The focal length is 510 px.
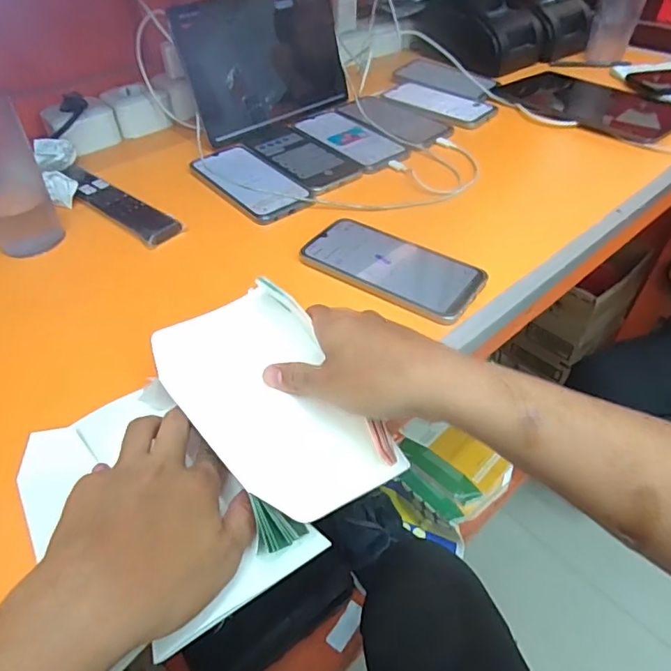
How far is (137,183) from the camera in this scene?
63.0 cm

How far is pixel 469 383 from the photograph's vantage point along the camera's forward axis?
268 millimetres

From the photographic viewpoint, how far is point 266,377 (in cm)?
35.3

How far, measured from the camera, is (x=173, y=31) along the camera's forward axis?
0.620 meters

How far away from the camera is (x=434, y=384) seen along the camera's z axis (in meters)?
0.273

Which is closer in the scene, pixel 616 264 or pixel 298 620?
pixel 298 620

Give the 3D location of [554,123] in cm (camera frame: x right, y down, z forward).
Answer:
(30.9, -30.0, 71.5)

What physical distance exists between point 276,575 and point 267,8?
0.697 m

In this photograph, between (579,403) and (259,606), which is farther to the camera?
(259,606)

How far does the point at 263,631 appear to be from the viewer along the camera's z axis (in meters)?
0.770

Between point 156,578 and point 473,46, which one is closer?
point 156,578

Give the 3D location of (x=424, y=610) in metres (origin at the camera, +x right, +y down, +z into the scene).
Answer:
(0.104, 0.323, 0.594)

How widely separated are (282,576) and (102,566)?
108mm

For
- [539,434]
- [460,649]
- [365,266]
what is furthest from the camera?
[460,649]

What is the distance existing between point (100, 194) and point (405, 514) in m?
0.774

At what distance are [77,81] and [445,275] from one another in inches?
23.54

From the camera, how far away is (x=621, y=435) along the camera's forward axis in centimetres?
25.7

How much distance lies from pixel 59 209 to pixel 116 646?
0.514 meters

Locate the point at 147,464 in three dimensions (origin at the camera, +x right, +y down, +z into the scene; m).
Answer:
(-0.107, 0.073, 0.288)

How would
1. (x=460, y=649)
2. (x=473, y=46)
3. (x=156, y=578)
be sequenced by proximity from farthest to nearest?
(x=473, y=46), (x=460, y=649), (x=156, y=578)

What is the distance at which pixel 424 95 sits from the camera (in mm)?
793

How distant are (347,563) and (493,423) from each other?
2.238 feet

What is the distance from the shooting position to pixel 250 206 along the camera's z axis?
1.886ft
